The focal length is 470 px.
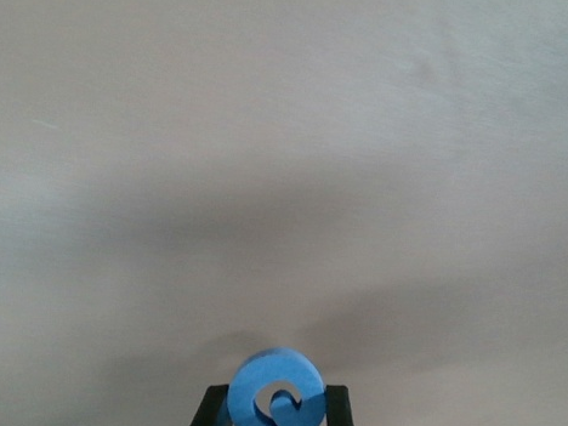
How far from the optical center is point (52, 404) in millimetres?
206

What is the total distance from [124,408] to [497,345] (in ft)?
0.535

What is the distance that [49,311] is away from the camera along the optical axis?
0.657 ft

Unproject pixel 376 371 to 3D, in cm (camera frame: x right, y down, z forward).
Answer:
(4.0, 6.8, 19.5)

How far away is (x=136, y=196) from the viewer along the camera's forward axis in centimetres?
19.2

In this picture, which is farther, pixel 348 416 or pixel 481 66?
pixel 481 66

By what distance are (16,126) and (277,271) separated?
0.388 feet

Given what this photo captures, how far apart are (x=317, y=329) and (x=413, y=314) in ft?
0.133

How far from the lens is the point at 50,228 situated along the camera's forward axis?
0.642 ft

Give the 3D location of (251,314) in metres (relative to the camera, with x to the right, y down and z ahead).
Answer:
(-0.013, 0.043, 0.195)

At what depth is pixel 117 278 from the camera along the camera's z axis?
197 mm

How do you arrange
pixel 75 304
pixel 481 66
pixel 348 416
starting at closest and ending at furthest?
pixel 348 416 < pixel 481 66 < pixel 75 304

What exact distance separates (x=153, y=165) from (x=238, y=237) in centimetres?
4.4

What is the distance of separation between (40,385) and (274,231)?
12.4 centimetres

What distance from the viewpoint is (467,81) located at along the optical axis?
179 millimetres

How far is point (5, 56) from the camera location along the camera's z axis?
19.0cm

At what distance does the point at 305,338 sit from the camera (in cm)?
19.5

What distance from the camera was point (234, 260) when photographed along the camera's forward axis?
7.60 inches

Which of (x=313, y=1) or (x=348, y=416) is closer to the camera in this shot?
(x=348, y=416)

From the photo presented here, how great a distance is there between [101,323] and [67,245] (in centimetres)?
3.5

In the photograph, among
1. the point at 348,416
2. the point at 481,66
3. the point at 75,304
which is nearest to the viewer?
the point at 348,416

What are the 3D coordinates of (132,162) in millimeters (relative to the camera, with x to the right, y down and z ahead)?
(-60, -20, 191)
